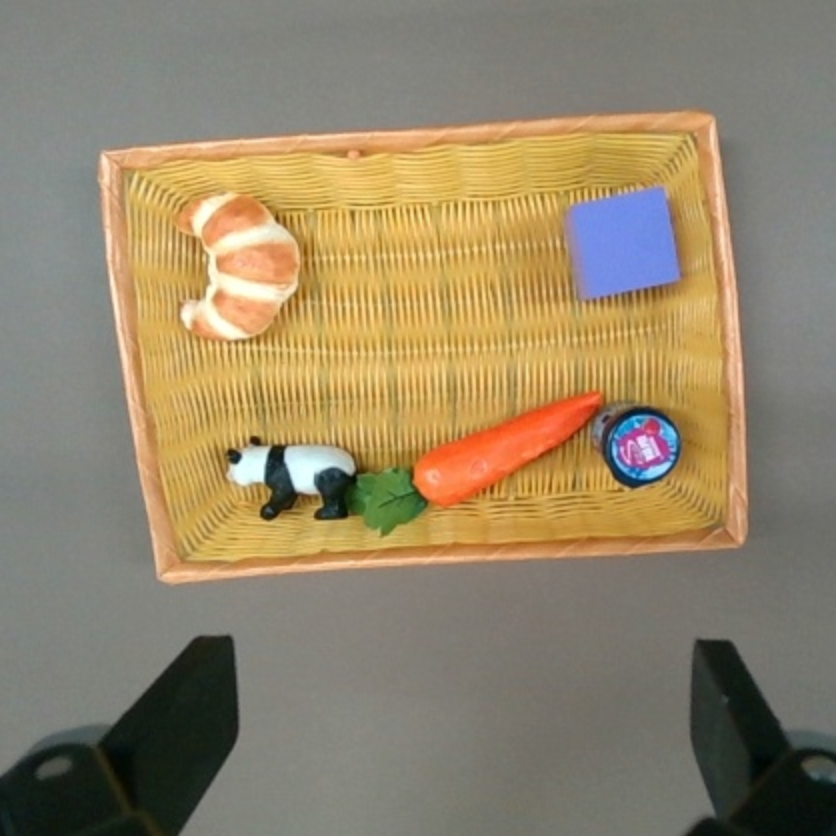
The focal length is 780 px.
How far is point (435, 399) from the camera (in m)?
0.562
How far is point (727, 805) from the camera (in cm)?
11.7
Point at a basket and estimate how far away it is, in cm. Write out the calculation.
Pixel: (437, 323)
Opposite edges: (122, 367), (737, 326)
Span in pixels = sqrt((737 - 122)^2 + (367 - 326)^2) = 616 px
Physical span: about 39.8 cm
Depth = focal length * physical span / span in pixels = 780 * 39.8 / 616 = 50.4 cm
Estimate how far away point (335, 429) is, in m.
0.563
